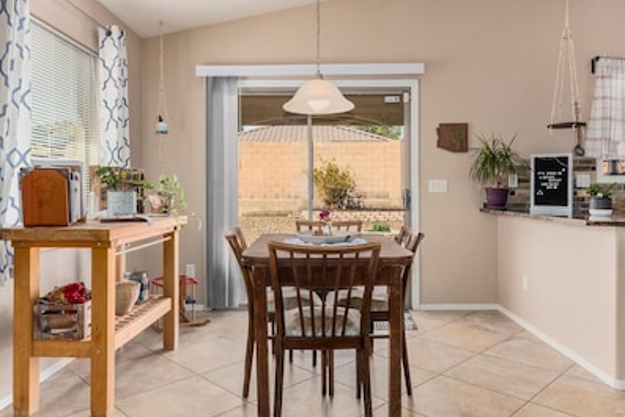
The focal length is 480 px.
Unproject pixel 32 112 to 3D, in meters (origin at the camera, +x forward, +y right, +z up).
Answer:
(2.82, -1.66, 0.57)

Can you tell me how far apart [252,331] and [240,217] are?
2067 mm

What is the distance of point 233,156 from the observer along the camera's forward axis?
167 inches

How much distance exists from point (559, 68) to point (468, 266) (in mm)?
1918

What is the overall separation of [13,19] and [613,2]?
4.51 metres

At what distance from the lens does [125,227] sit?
2463 millimetres

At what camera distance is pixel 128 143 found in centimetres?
368

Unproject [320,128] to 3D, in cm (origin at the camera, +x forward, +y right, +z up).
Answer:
(442, 7, 76)

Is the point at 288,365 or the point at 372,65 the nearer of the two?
the point at 288,365

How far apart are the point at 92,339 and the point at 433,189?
9.71 ft

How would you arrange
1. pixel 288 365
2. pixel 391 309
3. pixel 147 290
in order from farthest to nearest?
1. pixel 147 290
2. pixel 288 365
3. pixel 391 309

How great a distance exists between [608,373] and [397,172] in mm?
2303

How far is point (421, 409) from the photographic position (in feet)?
7.76

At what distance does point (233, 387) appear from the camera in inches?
104

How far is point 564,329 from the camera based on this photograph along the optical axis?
3.15 m

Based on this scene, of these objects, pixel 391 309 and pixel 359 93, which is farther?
pixel 359 93

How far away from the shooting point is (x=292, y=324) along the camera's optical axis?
2220 mm

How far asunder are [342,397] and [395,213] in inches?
86.0

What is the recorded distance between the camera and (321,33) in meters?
4.19

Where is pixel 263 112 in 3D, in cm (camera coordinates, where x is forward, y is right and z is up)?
(440, -45, 90)

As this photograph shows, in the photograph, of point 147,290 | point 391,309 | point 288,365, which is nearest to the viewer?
point 391,309

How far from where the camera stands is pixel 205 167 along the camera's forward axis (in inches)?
168
